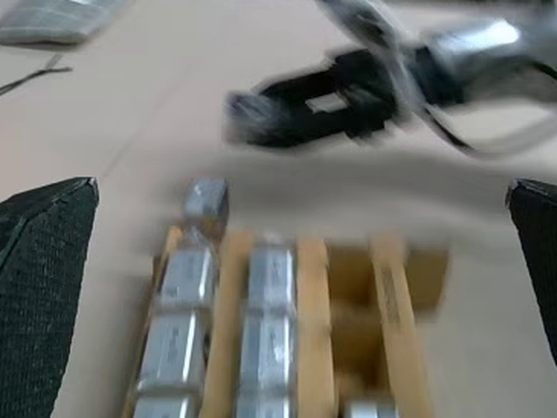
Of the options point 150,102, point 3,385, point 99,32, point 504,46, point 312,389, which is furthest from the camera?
point 99,32

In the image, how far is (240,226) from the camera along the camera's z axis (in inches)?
16.39

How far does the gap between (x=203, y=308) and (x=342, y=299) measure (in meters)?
0.09

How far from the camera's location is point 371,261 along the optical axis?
0.34 meters

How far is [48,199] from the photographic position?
8.5cm

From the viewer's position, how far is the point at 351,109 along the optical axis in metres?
0.40

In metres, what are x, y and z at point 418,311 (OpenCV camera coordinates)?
(0.081, 0.059, 0.362)

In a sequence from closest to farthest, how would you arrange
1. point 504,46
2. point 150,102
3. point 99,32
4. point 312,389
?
point 312,389, point 504,46, point 150,102, point 99,32

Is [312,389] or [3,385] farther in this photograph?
[312,389]

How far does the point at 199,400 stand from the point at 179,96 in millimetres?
346

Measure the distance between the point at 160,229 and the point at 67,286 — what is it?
1.073 feet

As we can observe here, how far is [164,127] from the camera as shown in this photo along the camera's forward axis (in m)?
0.51

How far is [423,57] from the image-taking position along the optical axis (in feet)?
1.26

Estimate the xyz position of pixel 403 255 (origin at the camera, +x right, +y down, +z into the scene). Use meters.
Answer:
(0.069, 0.025, 0.342)

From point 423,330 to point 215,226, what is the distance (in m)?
0.14

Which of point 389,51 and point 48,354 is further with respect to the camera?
point 389,51

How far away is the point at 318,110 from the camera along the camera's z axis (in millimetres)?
416

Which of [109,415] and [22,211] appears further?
[109,415]

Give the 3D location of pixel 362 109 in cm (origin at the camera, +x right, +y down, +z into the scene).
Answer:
(5.4, -6.5, 39.5)

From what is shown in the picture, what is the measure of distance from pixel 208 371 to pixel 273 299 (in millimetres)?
47

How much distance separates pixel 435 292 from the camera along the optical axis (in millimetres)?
353

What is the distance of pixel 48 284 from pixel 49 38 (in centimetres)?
62.1

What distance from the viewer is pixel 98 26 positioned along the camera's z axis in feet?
2.15
